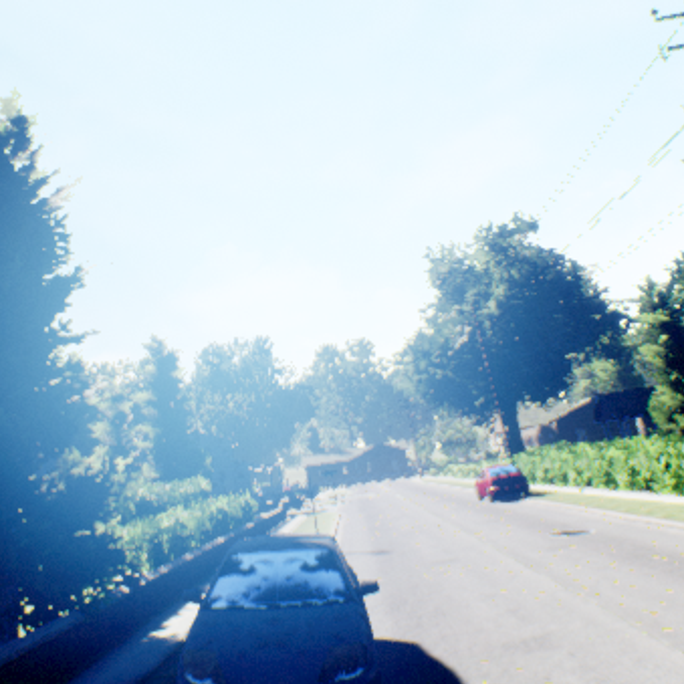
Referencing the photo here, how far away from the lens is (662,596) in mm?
11105

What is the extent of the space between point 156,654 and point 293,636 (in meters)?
5.02

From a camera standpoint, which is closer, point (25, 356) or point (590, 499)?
point (25, 356)

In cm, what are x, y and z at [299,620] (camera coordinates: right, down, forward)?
(-49, 271, 687)

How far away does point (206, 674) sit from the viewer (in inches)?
249

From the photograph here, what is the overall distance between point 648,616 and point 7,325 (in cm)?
1072

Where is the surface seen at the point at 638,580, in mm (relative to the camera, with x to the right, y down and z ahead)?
(4840, 3867, 12443)

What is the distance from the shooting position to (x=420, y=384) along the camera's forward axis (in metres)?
69.2

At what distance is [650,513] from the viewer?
68.1 ft

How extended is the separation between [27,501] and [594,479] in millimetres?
27436

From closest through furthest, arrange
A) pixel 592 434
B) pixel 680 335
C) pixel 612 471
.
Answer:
pixel 612 471
pixel 680 335
pixel 592 434

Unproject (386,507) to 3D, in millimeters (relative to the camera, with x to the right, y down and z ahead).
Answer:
(2286, 9600, 41369)

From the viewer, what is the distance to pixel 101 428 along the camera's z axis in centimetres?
7151

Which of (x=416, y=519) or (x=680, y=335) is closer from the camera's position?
(x=416, y=519)

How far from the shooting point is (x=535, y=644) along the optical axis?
925cm

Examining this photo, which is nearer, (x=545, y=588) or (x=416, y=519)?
(x=545, y=588)

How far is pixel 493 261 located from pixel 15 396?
55825 mm

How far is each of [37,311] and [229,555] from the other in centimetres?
611

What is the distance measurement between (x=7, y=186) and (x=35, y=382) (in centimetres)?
380

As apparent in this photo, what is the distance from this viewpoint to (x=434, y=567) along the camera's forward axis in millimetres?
16324

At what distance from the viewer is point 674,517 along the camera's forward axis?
19208mm

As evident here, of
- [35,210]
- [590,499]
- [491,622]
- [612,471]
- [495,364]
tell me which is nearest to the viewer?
[491,622]

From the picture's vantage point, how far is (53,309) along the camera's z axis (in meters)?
12.2
